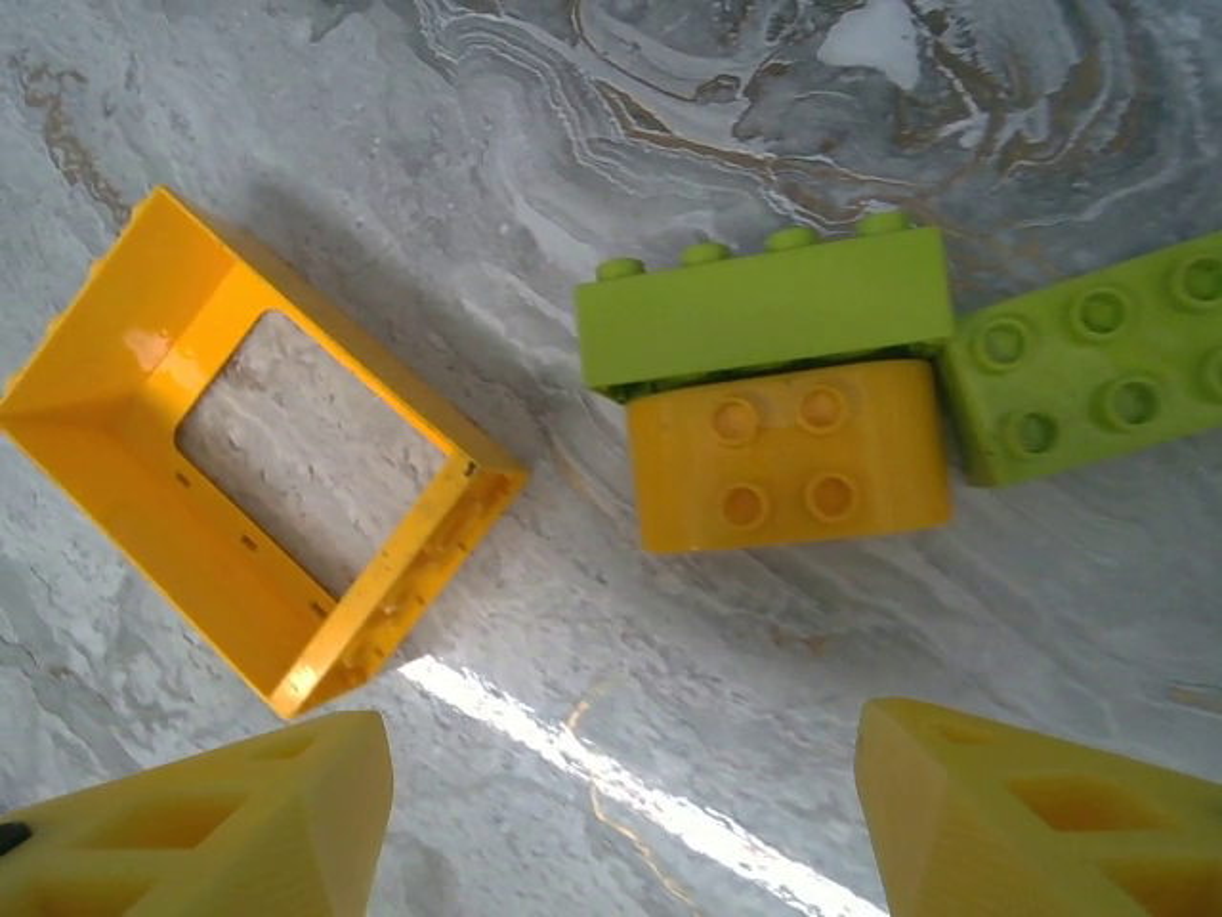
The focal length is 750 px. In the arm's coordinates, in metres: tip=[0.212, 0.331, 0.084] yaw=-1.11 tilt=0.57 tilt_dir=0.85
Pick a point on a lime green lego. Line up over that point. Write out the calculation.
Lime green lego: pixel (1096, 367)
Going straight down, the gripper lands at: (698, 649)
Gap right in the image ≈ 0.074 m
Gap up in the image ≈ 0.053 m
Image right, in the arm's axes = (cos(yaw), sin(yaw)) = (cos(-1.11), sin(-1.11)) = (0.445, -0.896)
Image up, in the arm's axes = (-sin(yaw), cos(yaw)) = (0.896, 0.445)
Move = gap right × image right + gap up × image up = 0.074 × (0.445, -0.896) + 0.053 × (0.896, 0.445) = (0.080, -0.043) m
Target = tip + move = (0.212, 0.331) + (0.080, -0.043) = (0.292, 0.288) m
Distance to move = √(0.080² + (-0.043)²) = 0.091 m
Already lined up (within 0.02 m)? 0.091 ≥ 0.02, so no
